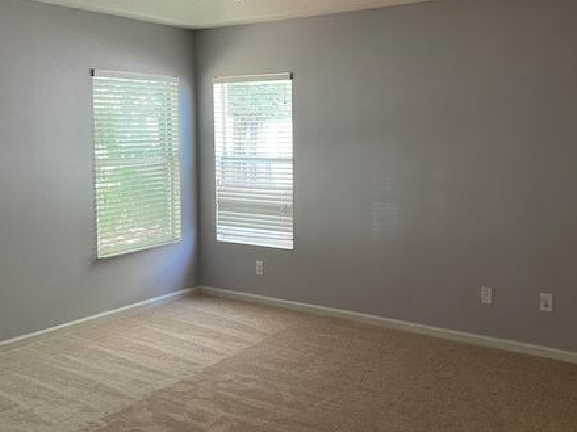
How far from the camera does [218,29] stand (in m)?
5.56

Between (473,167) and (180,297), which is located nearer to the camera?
(473,167)

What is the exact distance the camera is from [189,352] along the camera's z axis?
4475 millimetres

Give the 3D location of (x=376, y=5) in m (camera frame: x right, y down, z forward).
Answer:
(0.65, -1.57, 4.55)

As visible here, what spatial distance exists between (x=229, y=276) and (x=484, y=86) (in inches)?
114

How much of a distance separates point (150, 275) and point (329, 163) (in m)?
1.85

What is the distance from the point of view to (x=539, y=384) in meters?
3.73

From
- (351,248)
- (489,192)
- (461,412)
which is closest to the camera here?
(461,412)

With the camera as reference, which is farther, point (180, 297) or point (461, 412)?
point (180, 297)

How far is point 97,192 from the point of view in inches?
199

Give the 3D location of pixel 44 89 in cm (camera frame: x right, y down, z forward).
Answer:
(-174, -91, 460)

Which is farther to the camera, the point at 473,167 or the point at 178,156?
the point at 178,156

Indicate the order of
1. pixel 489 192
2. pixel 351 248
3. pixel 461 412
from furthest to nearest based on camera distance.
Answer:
pixel 351 248 → pixel 489 192 → pixel 461 412

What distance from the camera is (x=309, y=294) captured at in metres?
5.31

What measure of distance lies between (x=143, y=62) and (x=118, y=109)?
484 millimetres

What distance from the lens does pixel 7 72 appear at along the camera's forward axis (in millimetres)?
4367

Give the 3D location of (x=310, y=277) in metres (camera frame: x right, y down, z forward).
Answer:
(0.19, 0.52, 5.29)

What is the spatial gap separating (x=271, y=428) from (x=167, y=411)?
63 cm

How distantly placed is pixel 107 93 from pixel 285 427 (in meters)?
3.03

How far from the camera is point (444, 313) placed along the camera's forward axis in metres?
4.58

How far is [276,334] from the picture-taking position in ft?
15.8

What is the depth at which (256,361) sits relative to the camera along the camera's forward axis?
14.0 feet

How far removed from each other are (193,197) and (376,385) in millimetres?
2799
